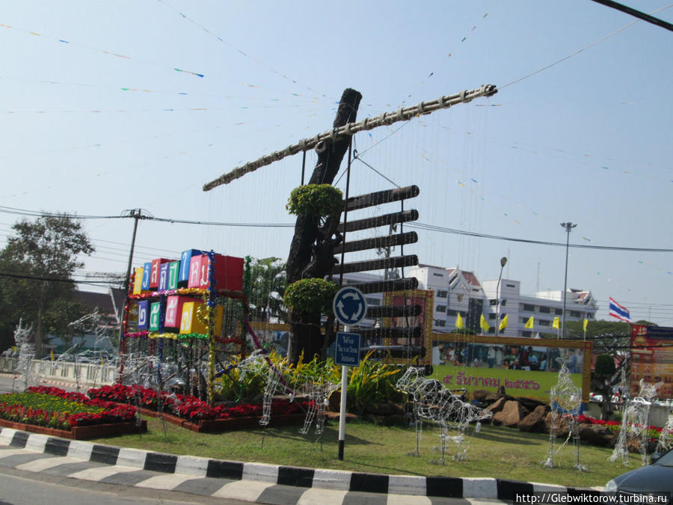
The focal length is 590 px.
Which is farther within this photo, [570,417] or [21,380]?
[21,380]

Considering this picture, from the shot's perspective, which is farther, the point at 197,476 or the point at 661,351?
the point at 661,351

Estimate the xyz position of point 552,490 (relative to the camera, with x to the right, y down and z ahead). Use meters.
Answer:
(2.54, 2.80, 6.98)

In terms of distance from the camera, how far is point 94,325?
41.2m

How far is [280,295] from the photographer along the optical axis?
34.5m

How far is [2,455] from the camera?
28.5 feet

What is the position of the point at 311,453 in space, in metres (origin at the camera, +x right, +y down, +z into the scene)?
(-0.36, 2.87, 8.49)

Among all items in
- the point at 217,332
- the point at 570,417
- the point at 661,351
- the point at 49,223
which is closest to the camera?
the point at 570,417

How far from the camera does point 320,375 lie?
13.1m

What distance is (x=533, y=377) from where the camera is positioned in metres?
22.1

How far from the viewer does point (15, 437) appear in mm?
9672

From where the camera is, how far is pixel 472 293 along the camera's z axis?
244 feet

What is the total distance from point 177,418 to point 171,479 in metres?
3.50

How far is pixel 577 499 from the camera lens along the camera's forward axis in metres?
6.93

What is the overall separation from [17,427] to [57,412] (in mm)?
872

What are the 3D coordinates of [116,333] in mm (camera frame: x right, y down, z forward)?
(-17556, 6438, 47219)

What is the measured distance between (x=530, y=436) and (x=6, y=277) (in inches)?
1373

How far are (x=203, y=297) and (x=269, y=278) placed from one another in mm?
24425

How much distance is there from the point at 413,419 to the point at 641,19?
9023mm

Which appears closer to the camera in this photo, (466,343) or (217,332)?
(217,332)

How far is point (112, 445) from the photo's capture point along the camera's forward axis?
29.2 ft

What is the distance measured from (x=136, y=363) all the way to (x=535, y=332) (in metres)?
70.2

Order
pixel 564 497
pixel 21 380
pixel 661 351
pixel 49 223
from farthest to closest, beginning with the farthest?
pixel 49 223 > pixel 661 351 > pixel 21 380 > pixel 564 497
